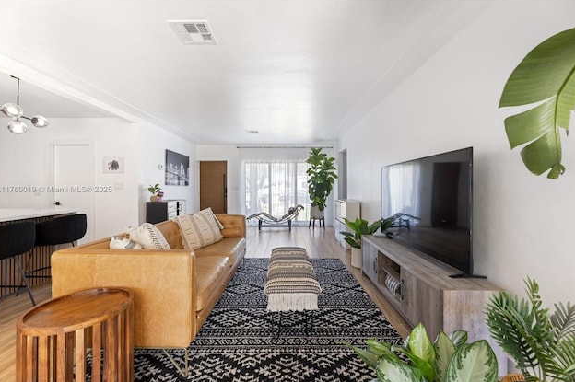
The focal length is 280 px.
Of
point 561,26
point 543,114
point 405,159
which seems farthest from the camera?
point 405,159

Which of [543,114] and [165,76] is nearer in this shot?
[543,114]

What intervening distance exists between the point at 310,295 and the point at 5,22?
3120 mm

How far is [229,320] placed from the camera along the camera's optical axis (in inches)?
94.9

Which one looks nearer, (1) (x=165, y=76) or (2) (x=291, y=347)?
(2) (x=291, y=347)

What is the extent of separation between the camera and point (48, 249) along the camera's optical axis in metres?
3.48

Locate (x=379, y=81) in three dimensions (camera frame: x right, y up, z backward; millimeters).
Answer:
(1056, 1260, -3195)

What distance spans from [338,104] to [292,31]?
212 centimetres

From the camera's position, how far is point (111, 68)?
294 cm

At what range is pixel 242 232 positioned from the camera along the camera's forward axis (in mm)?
4033

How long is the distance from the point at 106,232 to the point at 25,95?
2.41m

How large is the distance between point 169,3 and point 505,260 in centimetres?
273

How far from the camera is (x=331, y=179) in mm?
7069

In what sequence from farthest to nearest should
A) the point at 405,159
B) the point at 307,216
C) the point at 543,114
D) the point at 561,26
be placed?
1. the point at 307,216
2. the point at 405,159
3. the point at 561,26
4. the point at 543,114

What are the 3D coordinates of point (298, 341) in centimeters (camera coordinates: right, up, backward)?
(8, -113, -210)

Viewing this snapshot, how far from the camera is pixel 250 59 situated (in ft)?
8.80

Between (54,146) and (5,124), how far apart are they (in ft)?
3.17

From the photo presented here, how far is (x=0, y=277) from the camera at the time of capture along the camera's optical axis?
3.05m

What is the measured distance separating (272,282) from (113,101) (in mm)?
3631

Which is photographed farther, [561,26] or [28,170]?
[28,170]

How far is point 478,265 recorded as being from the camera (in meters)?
1.95

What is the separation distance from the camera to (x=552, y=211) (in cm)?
138

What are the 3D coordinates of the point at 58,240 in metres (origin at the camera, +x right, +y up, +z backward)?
(-2.61, -0.57, -3.20)
